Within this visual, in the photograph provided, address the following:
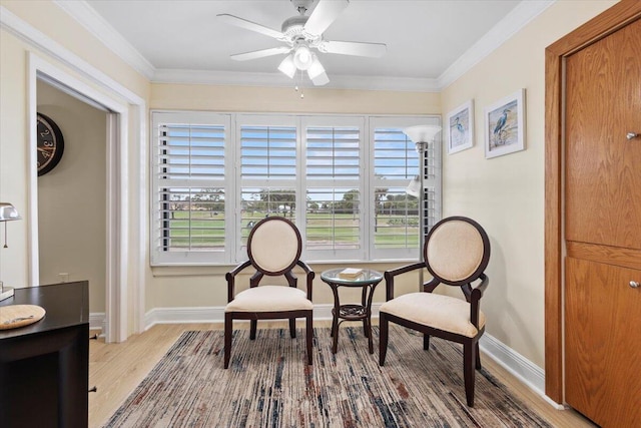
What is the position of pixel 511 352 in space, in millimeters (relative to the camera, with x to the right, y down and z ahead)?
(1400, 1014, 2418)

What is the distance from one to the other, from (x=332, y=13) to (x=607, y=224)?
1.78 metres

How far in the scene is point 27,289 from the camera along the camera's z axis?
1.71 meters

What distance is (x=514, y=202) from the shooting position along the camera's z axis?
2387mm

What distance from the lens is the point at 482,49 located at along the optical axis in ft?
8.95

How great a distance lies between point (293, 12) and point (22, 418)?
256 centimetres

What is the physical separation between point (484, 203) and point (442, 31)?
4.65ft

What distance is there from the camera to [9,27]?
5.64 ft

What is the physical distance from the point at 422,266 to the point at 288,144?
177cm

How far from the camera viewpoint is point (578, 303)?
1.86 meters

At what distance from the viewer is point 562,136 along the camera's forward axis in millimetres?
1937

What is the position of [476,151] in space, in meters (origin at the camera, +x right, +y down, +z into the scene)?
(1.37, -0.54, 2.89)

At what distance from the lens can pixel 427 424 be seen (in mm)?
1808

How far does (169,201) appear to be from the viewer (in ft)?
10.9

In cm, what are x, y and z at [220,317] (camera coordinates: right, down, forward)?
(-104, 108, 344)

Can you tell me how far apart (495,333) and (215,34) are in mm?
3237

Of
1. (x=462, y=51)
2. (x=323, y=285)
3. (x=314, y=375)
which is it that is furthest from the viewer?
(x=323, y=285)

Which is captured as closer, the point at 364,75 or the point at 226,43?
the point at 226,43

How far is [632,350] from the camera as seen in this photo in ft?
5.19

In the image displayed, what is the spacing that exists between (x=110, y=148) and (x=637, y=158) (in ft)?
11.8

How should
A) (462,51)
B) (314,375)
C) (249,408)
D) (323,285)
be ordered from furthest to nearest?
(323,285) → (462,51) → (314,375) → (249,408)

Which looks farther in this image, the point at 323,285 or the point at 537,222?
the point at 323,285

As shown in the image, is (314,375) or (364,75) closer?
(314,375)
